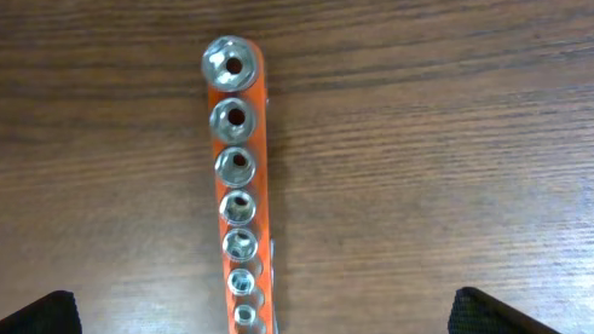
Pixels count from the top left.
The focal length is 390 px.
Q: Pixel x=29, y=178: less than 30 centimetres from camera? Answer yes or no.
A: Yes
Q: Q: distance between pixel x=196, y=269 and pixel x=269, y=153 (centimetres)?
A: Around 5.4 centimetres
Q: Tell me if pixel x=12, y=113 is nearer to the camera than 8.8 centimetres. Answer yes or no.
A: No
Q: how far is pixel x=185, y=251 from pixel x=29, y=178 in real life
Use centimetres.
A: Around 6.7 centimetres
